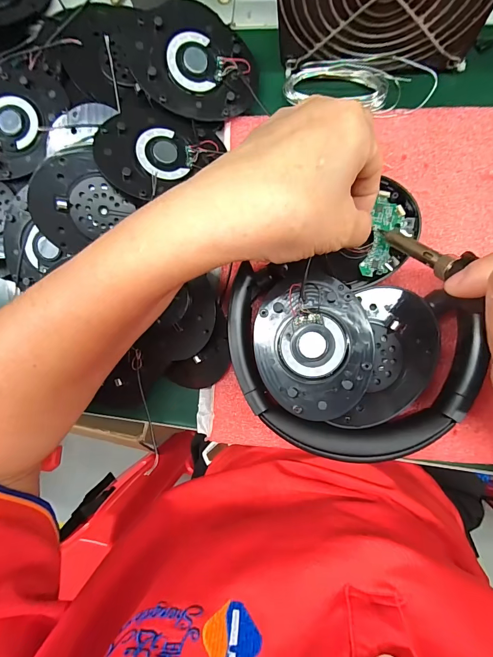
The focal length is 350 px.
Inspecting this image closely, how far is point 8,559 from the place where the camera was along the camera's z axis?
0.157 meters

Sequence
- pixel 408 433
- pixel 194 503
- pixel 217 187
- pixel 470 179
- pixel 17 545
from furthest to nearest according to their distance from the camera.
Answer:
1. pixel 194 503
2. pixel 470 179
3. pixel 408 433
4. pixel 17 545
5. pixel 217 187

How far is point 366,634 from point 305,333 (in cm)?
15.7

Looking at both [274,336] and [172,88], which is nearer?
[274,336]

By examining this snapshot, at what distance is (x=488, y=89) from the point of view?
25.1 centimetres

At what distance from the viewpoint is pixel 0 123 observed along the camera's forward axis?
260 mm

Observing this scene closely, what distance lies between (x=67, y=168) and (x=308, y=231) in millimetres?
172

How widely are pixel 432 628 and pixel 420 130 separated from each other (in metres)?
0.297

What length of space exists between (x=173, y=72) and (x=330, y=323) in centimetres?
19.7

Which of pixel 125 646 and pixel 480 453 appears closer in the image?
pixel 125 646

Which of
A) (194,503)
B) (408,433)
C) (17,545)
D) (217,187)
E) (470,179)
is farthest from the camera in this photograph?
(194,503)

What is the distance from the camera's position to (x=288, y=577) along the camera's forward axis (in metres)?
0.187

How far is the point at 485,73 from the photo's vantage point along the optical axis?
248mm

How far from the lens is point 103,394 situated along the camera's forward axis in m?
0.256

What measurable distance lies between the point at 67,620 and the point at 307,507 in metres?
0.164

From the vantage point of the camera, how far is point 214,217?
0.468 ft

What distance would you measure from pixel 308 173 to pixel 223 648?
21.3cm

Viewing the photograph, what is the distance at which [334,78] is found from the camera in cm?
26.0

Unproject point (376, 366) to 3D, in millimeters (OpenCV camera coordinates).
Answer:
(78, 23, 209)

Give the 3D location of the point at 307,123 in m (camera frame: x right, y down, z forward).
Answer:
(0.026, -0.088, 0.156)

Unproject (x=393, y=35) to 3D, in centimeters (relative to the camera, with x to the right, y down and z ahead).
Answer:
(9.1, -18.0, 22.6)

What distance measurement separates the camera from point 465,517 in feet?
1.448
